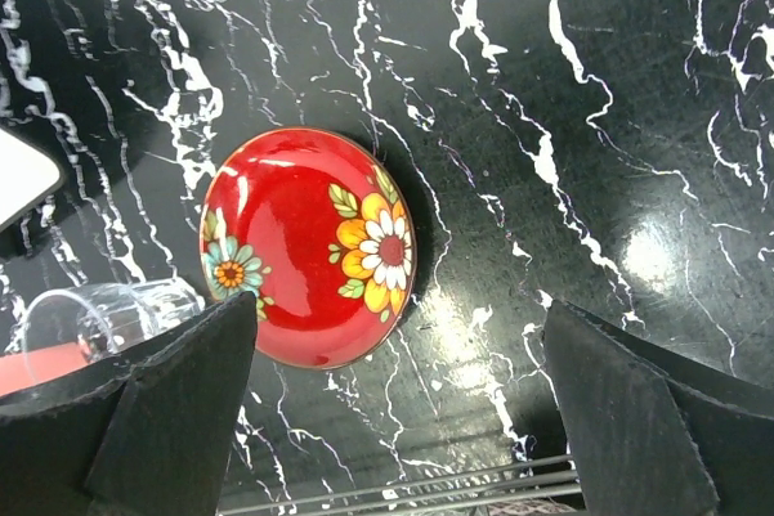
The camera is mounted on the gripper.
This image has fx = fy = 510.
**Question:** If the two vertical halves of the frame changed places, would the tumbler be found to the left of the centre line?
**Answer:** no

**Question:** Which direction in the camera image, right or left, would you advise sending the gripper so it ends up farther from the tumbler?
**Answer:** right

